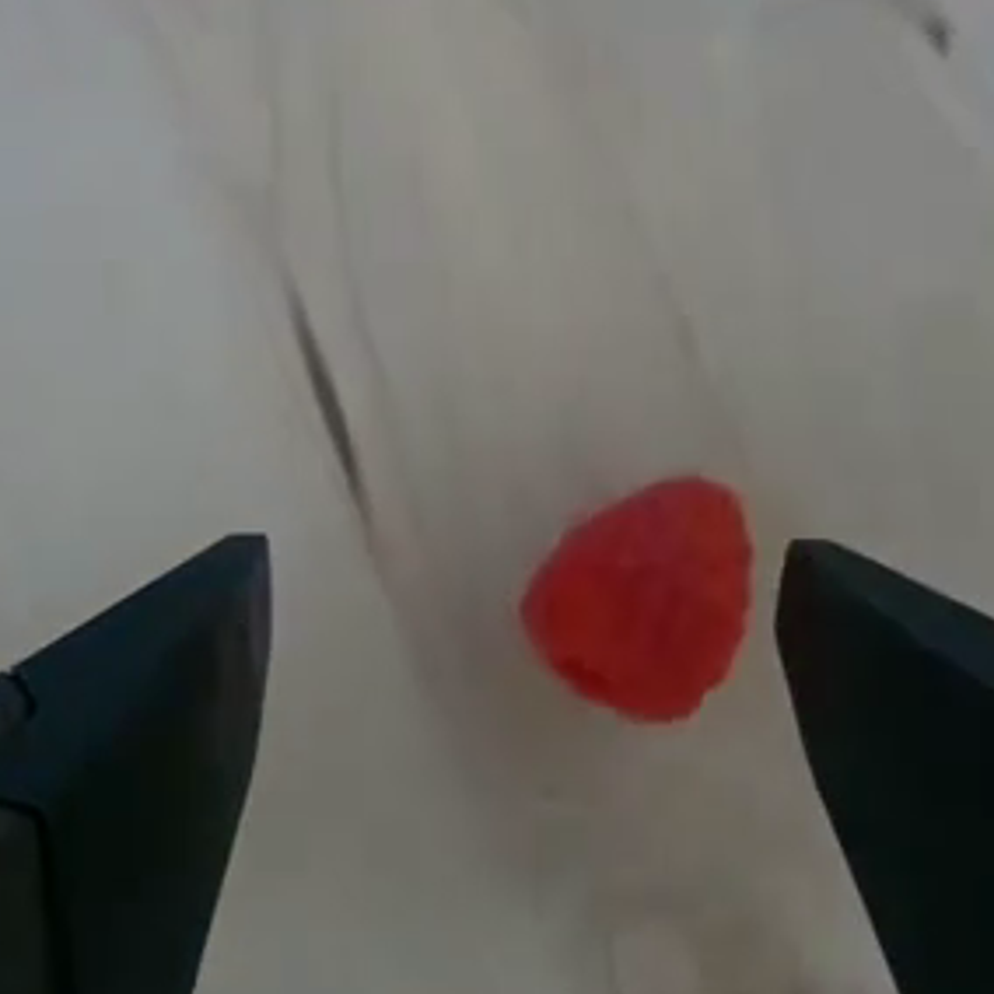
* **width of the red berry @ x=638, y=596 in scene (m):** 0.03
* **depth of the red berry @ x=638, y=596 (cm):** 12
